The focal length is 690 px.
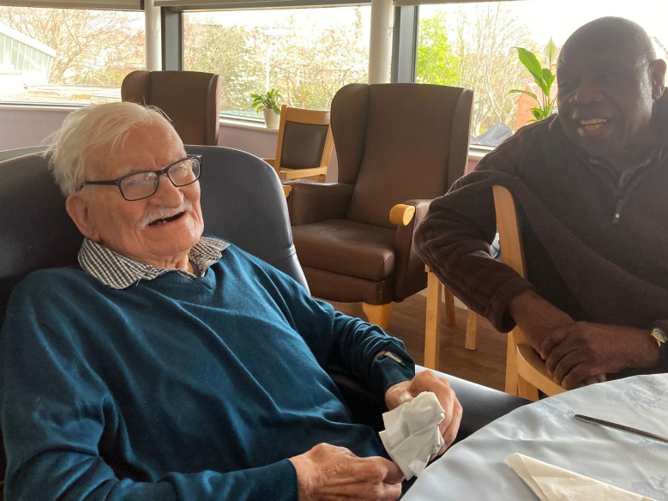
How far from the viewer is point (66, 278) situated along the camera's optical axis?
1060mm

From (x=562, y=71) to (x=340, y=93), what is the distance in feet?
6.38

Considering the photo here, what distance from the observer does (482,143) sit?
4.06m

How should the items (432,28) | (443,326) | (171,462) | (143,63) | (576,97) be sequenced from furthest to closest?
(143,63) > (432,28) > (443,326) > (576,97) > (171,462)

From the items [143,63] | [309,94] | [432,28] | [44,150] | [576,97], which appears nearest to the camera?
[44,150]

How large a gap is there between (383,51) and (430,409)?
3589 mm

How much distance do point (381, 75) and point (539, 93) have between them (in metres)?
1.02

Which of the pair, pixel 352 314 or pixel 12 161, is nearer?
pixel 12 161

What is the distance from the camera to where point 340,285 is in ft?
8.90

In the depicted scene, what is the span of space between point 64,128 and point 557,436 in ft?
3.06

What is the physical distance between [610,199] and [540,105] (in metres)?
2.08

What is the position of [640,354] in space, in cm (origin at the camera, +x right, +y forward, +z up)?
(61, 136, -21)

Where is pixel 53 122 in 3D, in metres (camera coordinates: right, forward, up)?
(-2.43, 5.98, 1.11)

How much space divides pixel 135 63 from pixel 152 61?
38cm

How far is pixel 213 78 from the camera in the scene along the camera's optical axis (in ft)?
14.1

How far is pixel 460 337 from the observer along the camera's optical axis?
10.2ft

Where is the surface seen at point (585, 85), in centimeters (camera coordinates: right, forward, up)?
(54, 146, 35)

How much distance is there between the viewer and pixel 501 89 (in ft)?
12.8

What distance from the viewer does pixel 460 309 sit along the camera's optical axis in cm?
356

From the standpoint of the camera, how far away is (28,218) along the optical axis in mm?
1086

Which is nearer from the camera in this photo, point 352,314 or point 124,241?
point 124,241

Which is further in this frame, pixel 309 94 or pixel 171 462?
pixel 309 94

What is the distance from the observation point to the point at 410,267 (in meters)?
2.69
